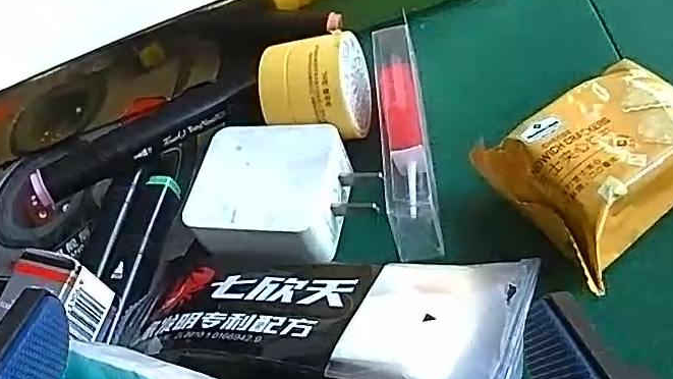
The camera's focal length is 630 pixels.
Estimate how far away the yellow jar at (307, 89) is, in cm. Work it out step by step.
Physical span ≈ 4.1 cm
Edge pixels: (259, 97), (369, 81)
Apparent span = √((369 - 259)² + (97 - 81)²) = 111 px
Depth = focal length · physical span / apparent span = 630 · 4.1 / 111 = 23.3 cm
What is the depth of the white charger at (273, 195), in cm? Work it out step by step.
Physical span ≈ 5.7 cm
Edge pixels: (187, 198), (350, 194)
Apparent span = √((350 - 187)² + (198 - 194)²) = 163 px
Depth = focal length · physical span / apparent span = 630 · 5.7 / 163 = 22.0 cm
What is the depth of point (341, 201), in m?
0.213
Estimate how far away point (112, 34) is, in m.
0.366
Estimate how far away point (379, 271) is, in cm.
16.9
